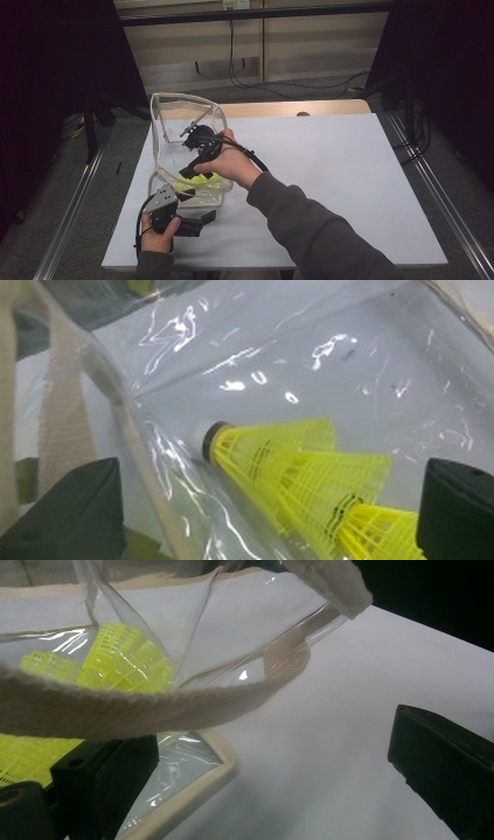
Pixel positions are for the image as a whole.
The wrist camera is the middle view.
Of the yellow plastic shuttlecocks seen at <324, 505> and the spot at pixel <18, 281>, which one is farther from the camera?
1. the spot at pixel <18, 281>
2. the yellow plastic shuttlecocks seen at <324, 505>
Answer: 2
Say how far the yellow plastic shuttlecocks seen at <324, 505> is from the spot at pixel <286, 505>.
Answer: 2.0 centimetres
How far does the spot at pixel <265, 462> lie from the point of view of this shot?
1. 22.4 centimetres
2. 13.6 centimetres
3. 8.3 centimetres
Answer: 1
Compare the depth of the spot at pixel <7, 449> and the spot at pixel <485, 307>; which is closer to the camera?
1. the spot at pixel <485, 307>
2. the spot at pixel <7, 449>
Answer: 2
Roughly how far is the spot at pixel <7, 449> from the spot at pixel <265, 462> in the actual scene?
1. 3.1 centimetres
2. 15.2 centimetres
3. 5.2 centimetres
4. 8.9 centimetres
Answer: 2
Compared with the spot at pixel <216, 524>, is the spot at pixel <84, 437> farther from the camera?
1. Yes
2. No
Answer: 2
